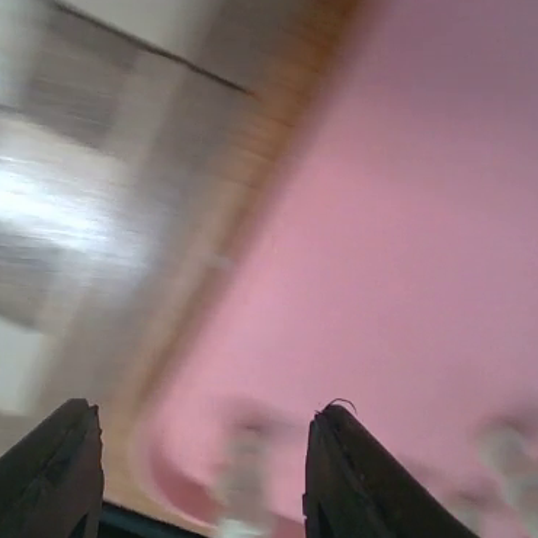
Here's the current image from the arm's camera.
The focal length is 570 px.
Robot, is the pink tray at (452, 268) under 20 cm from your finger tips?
Yep
